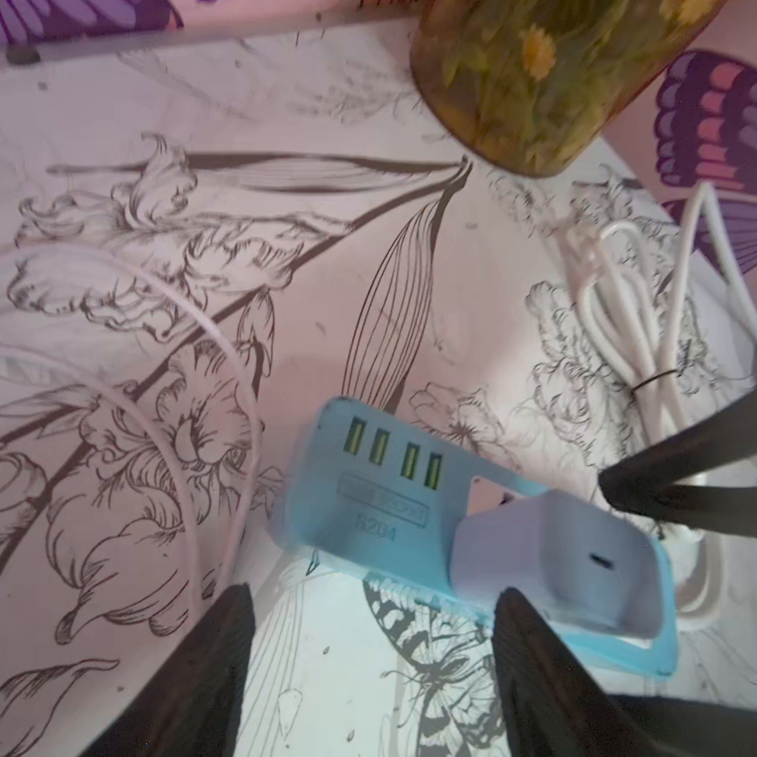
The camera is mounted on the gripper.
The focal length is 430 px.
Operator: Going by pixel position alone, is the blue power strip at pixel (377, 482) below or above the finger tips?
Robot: Above
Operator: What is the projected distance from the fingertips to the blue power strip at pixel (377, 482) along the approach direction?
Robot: Around 5.1 cm
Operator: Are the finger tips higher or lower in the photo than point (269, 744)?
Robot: Higher
